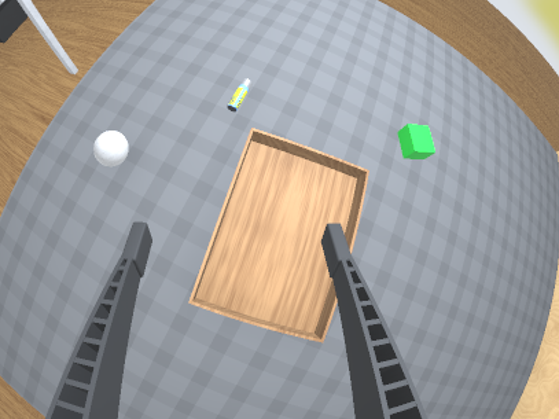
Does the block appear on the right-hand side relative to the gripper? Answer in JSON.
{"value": true}
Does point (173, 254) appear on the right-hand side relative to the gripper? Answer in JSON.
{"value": false}
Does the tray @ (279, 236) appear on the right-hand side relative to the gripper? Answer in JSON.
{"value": true}
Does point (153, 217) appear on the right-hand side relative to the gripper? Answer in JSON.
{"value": false}
